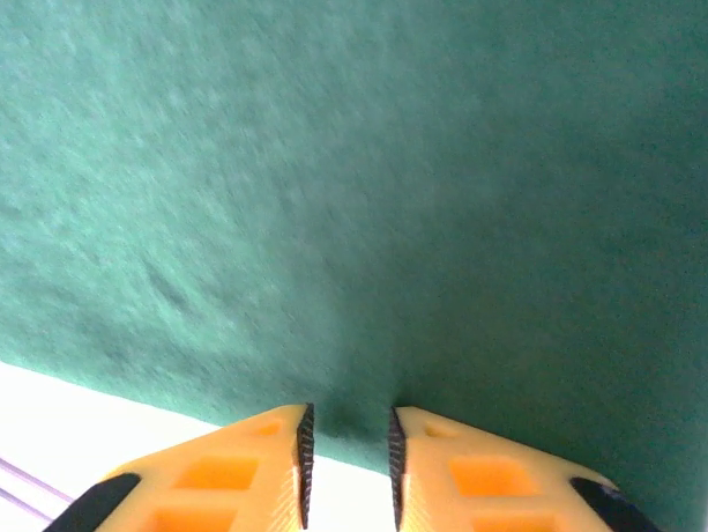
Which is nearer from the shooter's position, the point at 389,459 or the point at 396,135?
the point at 396,135

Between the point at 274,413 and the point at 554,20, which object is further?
the point at 274,413

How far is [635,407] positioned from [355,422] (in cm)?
5.6

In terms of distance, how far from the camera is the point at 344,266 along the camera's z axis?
0.088 metres

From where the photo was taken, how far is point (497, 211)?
0.233 ft

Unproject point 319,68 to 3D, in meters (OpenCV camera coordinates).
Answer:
(-0.006, -0.033, 0.075)

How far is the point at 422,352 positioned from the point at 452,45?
0.175 feet

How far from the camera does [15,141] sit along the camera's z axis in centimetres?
11.9

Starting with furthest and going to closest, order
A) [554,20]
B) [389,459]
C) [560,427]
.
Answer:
[389,459], [560,427], [554,20]

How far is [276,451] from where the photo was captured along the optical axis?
70 mm

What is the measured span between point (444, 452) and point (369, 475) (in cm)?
4.5

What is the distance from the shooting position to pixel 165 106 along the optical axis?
0.302ft

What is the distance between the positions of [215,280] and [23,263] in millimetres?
81

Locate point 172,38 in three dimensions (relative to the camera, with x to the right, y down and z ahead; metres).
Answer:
(-0.035, -0.044, 0.086)

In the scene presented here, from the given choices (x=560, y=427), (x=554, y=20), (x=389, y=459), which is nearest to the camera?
(x=554, y=20)

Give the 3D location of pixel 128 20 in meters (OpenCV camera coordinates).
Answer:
(-0.045, -0.049, 0.088)

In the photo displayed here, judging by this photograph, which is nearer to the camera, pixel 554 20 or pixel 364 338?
pixel 554 20

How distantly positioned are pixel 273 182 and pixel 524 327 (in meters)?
0.053

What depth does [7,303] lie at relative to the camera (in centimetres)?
15.5

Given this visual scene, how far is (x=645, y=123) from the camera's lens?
5.8 cm

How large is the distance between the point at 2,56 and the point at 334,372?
0.360ft

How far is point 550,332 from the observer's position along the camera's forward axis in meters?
0.075

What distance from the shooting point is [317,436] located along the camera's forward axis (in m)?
0.111
